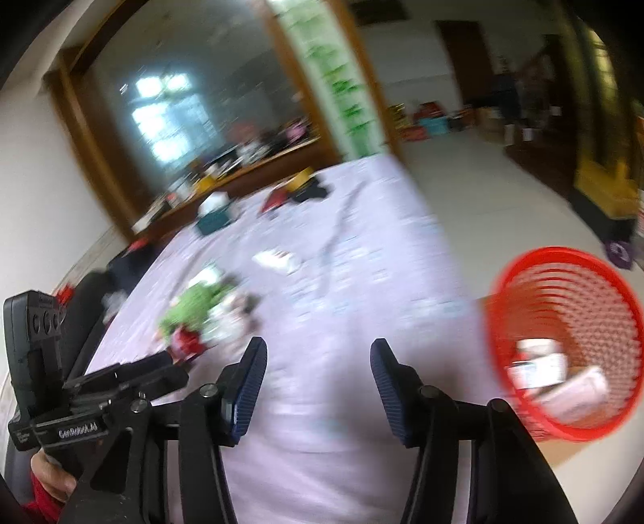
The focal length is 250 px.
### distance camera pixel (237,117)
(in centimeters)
around 93 centimetres

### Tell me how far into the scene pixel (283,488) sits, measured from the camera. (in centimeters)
around 15 centimetres

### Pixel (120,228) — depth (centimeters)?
around 127 centimetres

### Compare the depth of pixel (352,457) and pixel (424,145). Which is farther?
pixel (424,145)

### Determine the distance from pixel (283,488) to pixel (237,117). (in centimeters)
around 125 centimetres

